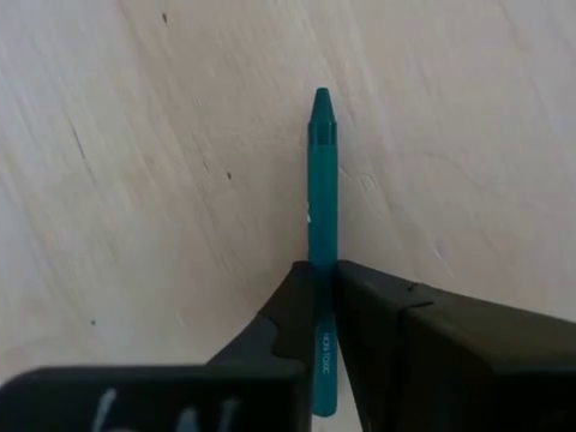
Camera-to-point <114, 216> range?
Point <114, 216> is at a depth of 10 cm.
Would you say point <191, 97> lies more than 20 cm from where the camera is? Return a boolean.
False
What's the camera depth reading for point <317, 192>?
The range from the camera to point <317, 192> is 9 cm.
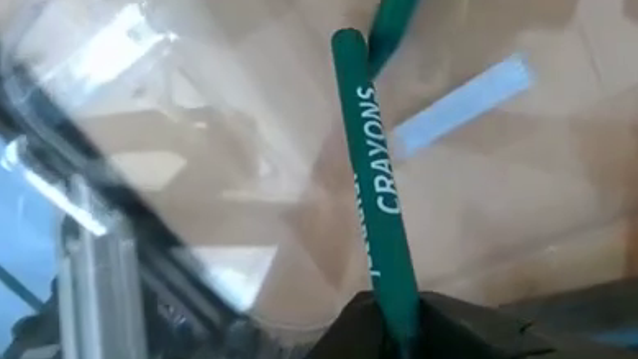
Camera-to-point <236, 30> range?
Point <236, 30> is at a depth of 15 cm.
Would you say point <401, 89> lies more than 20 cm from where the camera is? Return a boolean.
False
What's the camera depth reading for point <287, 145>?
The range from the camera to point <287, 145> is 17 cm.
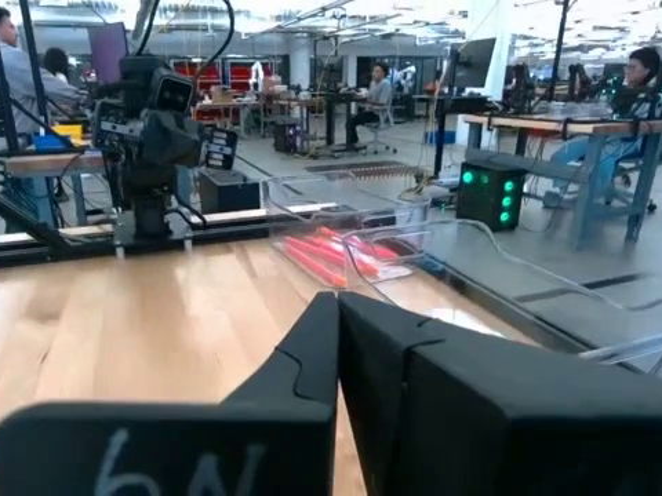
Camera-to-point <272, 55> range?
Point <272, 55> is at a depth of 492 cm.
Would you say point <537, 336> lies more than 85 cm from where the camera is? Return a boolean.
False
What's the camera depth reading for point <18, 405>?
The range from the camera to point <18, 405> is 35 cm.
